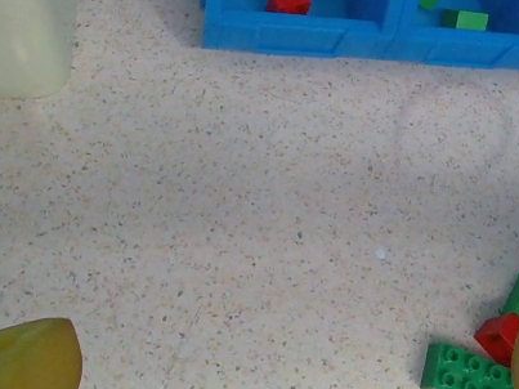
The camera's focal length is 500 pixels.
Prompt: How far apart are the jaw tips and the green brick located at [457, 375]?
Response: Around 0.285 meters, I'd say.

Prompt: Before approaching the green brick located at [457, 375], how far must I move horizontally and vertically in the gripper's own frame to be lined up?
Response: It's 0.110 meters right and 0.204 meters down.

